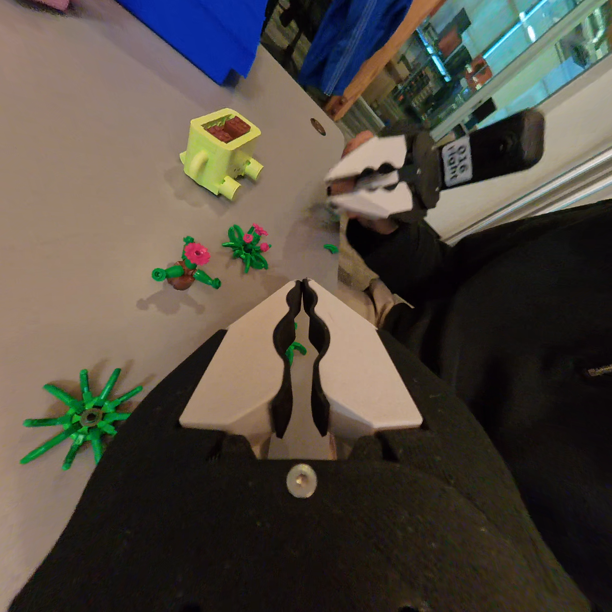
Judging by eye, the pink bloom at pixel (198, 254) is 16 cm from the camera.
Out of the small flowering tuft at pixel (249, 245) and the worktop at pixel (82, 198), closest to the camera is the worktop.
A straight line from the worktop at pixel (82, 198) to pixel (448, 126) would be 412 cm long.
The small flowering tuft at pixel (249, 245) lies at a distance from the yellow-green pot at pixel (220, 150) of about 7 cm.
Along the camera's viewing axis, the yellow-green pot at pixel (220, 150) is 19 cm out.
From the pink bloom at pixel (198, 254) to pixel (506, 3) it is 623 cm.
Pixel (500, 95) is at a depth of 337 cm.
